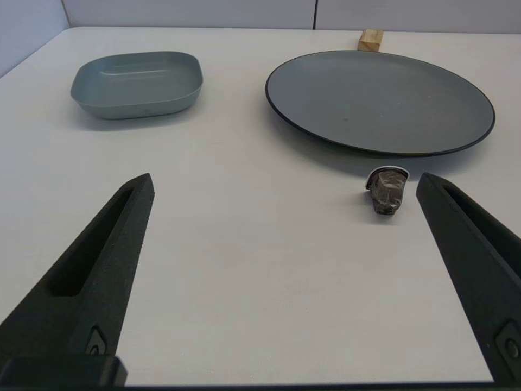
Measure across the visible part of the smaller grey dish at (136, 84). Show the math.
Real span ≈ 13.6 cm
Edges: (71, 91), (202, 79)
Apparent span = √((202 - 71)² + (91 - 79)²) = 132 px
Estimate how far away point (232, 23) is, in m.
0.570
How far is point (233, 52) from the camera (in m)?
0.491
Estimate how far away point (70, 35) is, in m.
0.539
